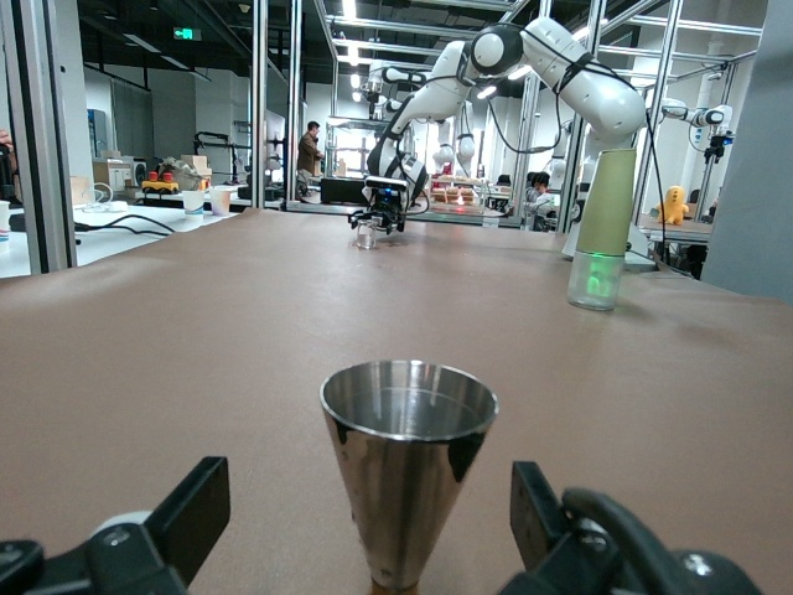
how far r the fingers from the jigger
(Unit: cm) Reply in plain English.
From the fingertips, the distance to the jigger comes to 3.5 cm.

